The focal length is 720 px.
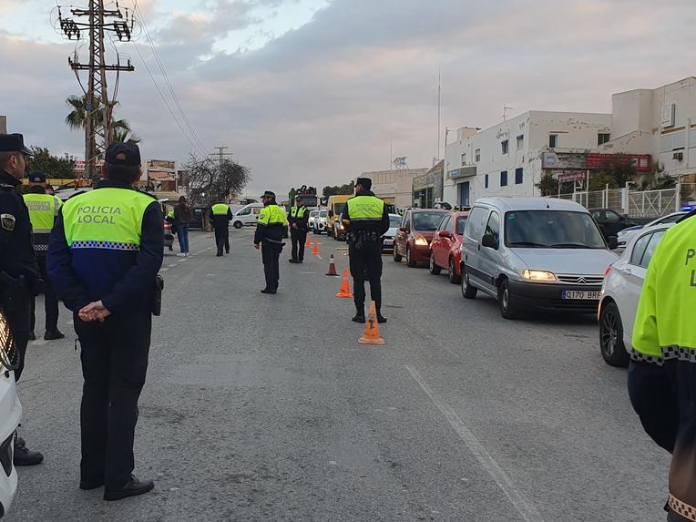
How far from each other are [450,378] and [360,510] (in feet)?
11.3

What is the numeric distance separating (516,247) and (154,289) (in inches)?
329

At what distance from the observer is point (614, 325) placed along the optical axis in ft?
26.9

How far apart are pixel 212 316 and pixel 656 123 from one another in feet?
145

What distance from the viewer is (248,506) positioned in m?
4.03

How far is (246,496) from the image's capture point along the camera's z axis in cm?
417

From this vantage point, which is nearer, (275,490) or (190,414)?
(275,490)

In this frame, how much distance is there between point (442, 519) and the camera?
3.99 metres

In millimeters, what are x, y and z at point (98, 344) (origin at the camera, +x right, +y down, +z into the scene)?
(-1429, 482, 4031)

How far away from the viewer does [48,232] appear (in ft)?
28.1

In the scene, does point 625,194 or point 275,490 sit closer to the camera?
point 275,490

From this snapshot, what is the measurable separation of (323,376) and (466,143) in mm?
61865

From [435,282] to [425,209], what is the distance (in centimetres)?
535

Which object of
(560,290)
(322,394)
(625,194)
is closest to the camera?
(322,394)

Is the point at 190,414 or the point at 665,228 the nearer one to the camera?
the point at 190,414

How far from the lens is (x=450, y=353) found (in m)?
8.65

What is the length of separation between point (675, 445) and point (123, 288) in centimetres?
276

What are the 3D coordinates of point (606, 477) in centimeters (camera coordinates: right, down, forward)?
(163, 138, 477)

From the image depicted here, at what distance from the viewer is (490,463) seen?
194 inches

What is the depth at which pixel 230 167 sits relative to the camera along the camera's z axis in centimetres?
6584

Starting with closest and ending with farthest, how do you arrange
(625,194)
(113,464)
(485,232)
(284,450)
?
1. (113,464)
2. (284,450)
3. (485,232)
4. (625,194)

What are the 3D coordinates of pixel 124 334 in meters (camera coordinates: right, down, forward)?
(-1.26, 0.42, 3.97)

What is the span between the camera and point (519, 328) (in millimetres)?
10525
